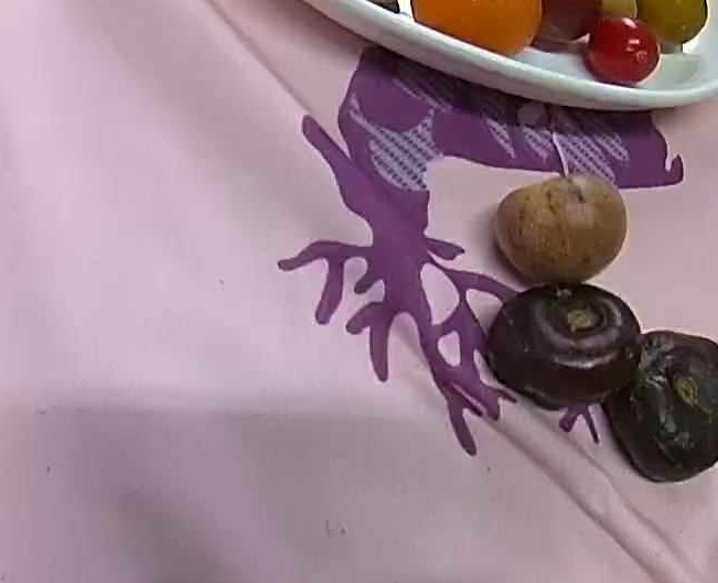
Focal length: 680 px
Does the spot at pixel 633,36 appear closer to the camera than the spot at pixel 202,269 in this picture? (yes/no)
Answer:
no
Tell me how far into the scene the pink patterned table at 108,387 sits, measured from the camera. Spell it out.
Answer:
one hundred seventy-two millimetres
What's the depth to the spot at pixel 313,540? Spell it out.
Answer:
one hundred sixty-six millimetres
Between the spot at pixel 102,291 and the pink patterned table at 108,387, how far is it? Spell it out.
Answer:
twenty-nine millimetres
